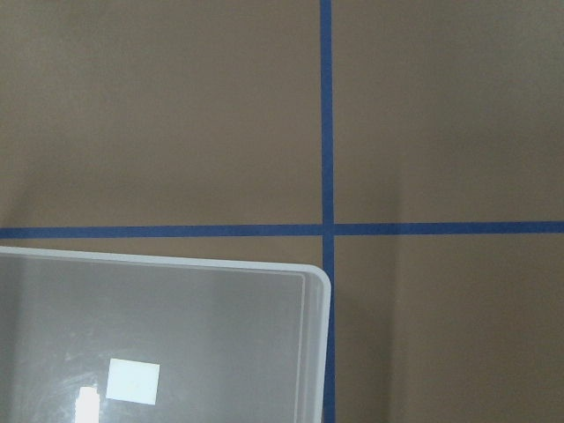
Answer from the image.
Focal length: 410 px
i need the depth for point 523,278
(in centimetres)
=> I'd say 35.4 cm.
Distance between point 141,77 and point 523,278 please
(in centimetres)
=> Roughly 38.8 cm.
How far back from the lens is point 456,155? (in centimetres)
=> Somewhere near 36.4 cm.
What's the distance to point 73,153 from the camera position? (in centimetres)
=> Around 38.4 cm.
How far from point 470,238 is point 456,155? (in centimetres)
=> About 7.4 cm, straight-line.
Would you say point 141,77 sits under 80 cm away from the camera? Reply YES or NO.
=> YES.
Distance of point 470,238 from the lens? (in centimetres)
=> Looks like 35.9 cm.
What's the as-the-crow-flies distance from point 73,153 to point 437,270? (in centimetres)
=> Just about 34.9 cm.
